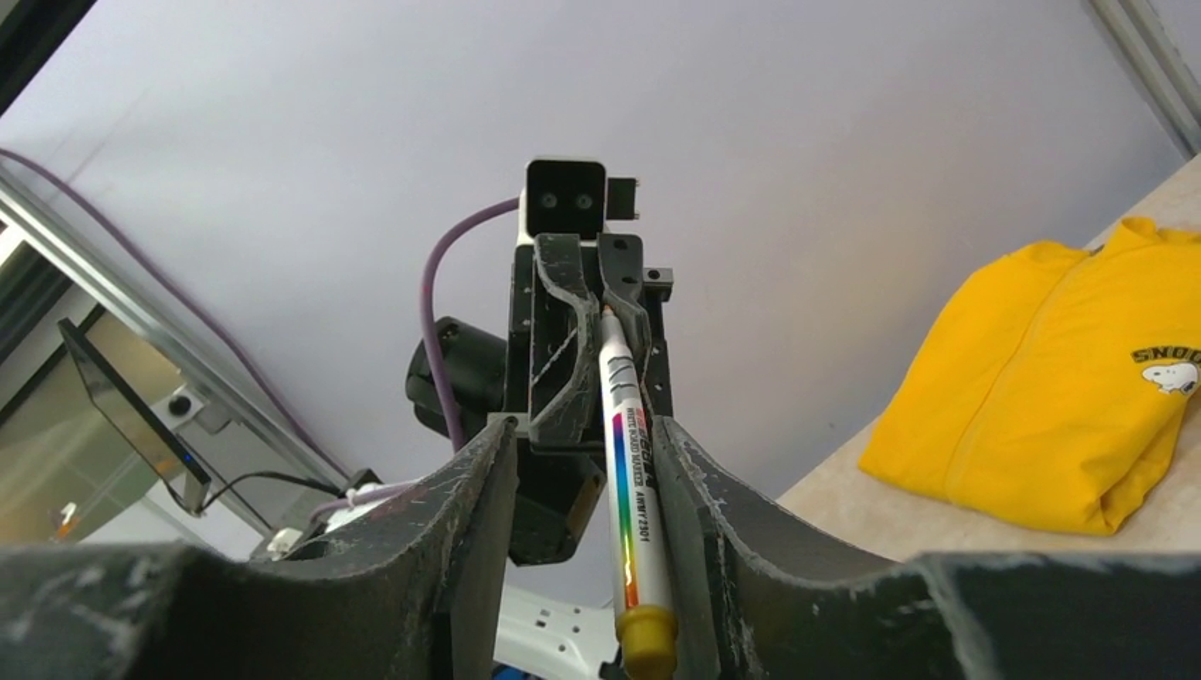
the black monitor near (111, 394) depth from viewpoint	0.633 metres
